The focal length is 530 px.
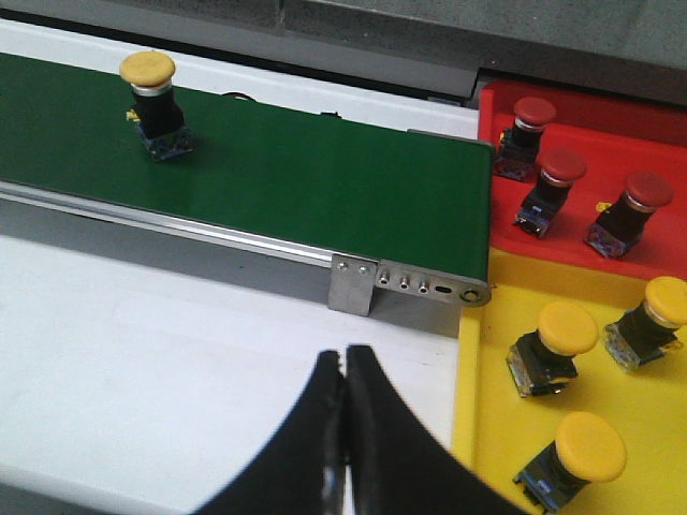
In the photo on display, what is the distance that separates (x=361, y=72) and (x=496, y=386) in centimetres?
39.2

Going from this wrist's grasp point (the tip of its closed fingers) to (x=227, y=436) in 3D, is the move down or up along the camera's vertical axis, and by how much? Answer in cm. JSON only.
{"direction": "down", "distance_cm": 9.5}

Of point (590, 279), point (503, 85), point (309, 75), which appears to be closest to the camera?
point (590, 279)

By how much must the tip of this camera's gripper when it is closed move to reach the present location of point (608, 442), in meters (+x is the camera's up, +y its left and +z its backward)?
(-0.075, -0.143, -0.173)

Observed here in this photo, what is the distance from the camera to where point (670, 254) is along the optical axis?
47.9 centimetres

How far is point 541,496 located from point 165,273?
31.6cm

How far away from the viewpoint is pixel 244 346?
398mm

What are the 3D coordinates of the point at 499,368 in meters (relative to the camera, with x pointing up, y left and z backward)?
(-0.092, -0.119, -0.397)

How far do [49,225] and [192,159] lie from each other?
5.84 inches

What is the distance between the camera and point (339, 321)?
418 millimetres

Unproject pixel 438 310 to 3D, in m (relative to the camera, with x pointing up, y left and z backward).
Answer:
(-0.053, -0.080, -0.430)

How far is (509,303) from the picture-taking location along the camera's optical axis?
436 millimetres

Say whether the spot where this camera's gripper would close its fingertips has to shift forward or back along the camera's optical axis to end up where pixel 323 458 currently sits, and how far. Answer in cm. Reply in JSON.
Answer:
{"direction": "back", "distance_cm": 4.4}

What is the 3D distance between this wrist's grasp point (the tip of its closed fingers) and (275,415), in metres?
0.27

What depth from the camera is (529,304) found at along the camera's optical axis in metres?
0.44

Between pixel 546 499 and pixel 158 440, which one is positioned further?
pixel 158 440

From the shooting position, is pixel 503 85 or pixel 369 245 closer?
pixel 369 245

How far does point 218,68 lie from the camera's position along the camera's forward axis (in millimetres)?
629

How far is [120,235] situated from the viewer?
0.46 m

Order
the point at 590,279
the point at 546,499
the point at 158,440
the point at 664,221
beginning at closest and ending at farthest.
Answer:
the point at 546,499, the point at 158,440, the point at 590,279, the point at 664,221

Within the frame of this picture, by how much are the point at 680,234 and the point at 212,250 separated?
42.9 cm

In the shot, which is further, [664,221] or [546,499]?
[664,221]

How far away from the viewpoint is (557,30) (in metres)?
0.55

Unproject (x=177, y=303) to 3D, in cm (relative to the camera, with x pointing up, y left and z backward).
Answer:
(-4.6, 12.8, -41.8)

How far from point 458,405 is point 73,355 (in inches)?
10.80

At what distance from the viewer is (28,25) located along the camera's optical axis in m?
0.66

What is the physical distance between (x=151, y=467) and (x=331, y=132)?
28.8 cm
